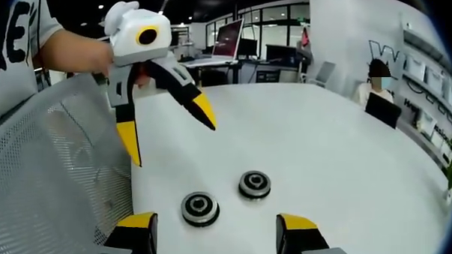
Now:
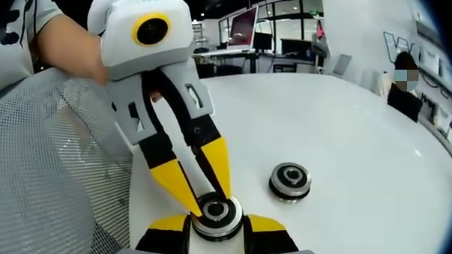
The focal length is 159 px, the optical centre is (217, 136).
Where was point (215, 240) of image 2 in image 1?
[199, 226]
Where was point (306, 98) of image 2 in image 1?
[281, 110]
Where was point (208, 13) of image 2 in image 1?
[196, 17]
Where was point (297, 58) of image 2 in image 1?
[281, 64]
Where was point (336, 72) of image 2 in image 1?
[318, 79]
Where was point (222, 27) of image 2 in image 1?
[208, 30]
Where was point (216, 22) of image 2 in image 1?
[203, 26]
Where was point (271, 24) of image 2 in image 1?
[258, 29]
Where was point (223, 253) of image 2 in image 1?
[205, 237]
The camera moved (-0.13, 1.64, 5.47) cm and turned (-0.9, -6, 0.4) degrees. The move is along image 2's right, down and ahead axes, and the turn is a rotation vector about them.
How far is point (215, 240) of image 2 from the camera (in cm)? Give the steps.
In image 1: (199, 226)
Lens distortion: too large to triangulate
Depth ≈ 10.5 cm
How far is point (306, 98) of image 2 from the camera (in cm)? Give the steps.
In image 1: (281, 110)
Lens distortion: too large to triangulate
Depth ≈ 39.2 cm
